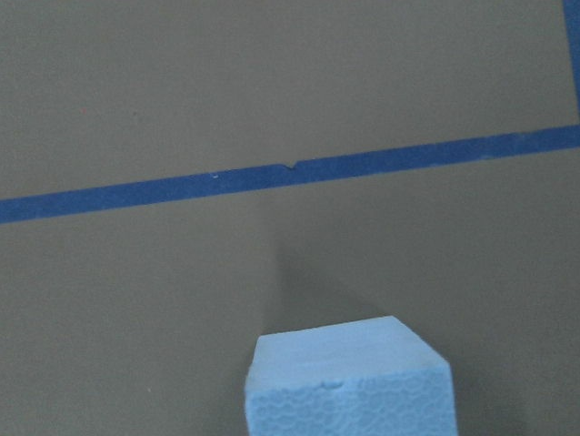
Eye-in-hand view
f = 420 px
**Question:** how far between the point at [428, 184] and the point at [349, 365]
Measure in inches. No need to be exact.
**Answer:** The 3D distance between the point at [428, 184] and the point at [349, 365] comes to 3 inches.

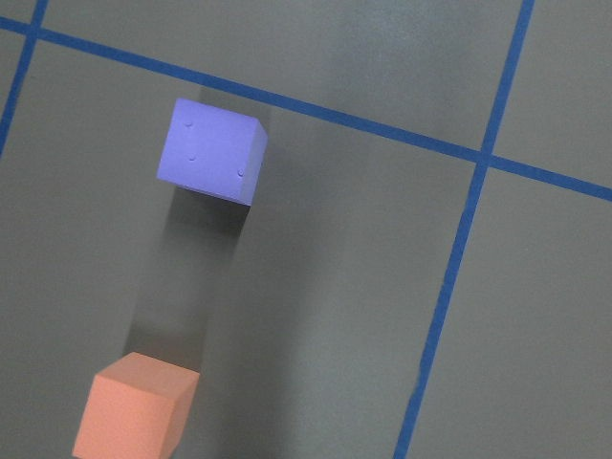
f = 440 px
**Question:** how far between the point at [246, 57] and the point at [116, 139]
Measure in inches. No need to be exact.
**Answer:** The 3D distance between the point at [246, 57] and the point at [116, 139] comes to 5 inches.

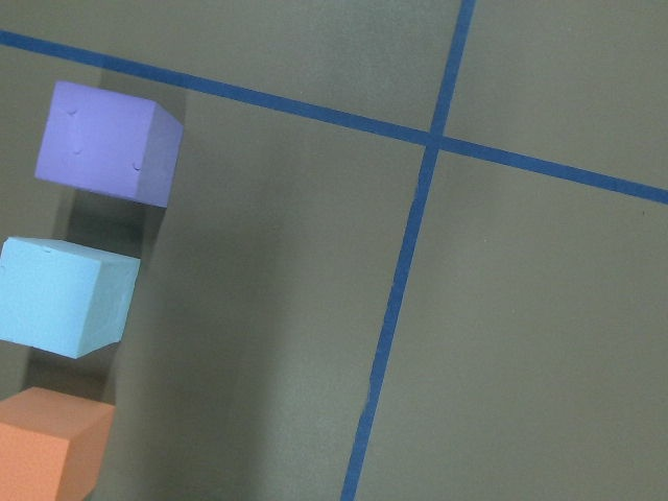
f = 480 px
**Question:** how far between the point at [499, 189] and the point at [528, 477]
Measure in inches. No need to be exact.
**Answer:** The 3D distance between the point at [499, 189] and the point at [528, 477] comes to 9 inches.

